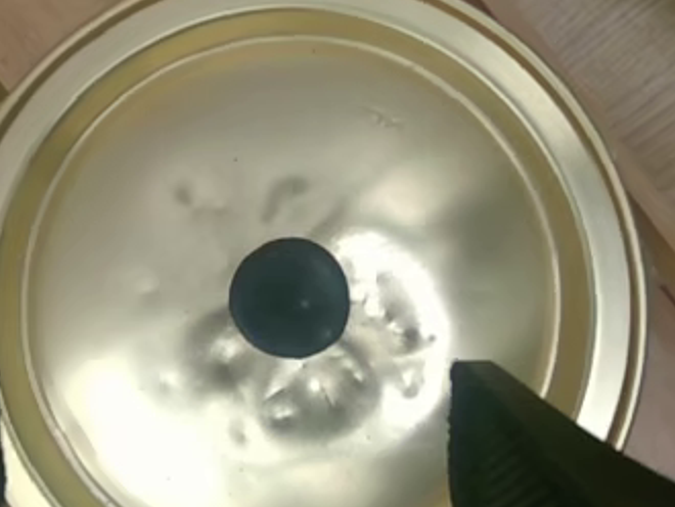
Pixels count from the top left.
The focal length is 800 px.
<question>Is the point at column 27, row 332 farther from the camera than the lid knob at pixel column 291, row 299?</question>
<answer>yep</answer>
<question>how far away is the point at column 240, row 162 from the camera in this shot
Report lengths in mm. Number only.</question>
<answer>197</answer>
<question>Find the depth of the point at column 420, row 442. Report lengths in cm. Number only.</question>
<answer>19.8</answer>
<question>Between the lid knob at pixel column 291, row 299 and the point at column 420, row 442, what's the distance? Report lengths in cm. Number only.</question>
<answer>5.5</answer>
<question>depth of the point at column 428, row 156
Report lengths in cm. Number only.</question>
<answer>20.2</answer>
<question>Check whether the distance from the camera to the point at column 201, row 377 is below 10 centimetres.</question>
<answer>nope</answer>
